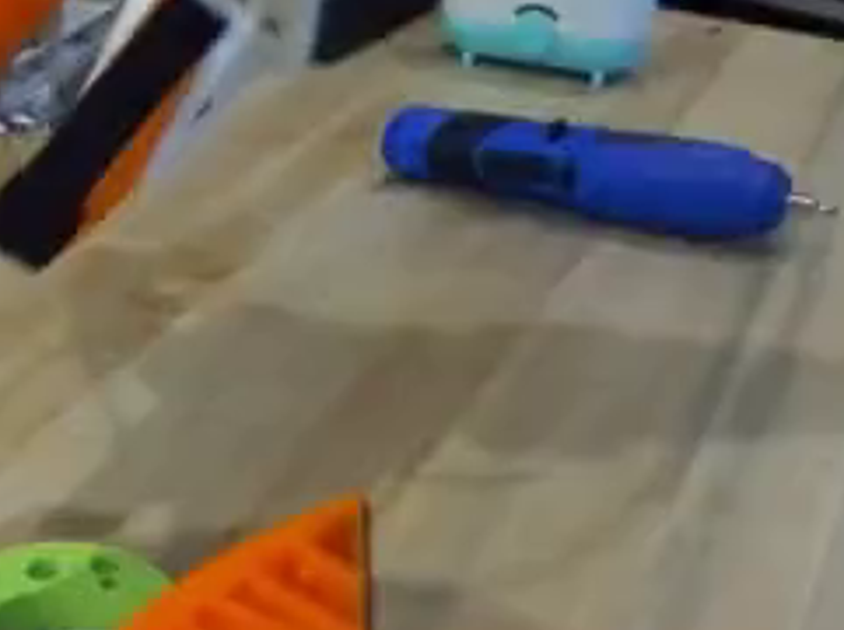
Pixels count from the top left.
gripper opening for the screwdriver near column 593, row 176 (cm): 4.4
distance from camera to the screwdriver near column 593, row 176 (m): 0.625
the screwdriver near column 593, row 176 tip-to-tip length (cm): 20.7
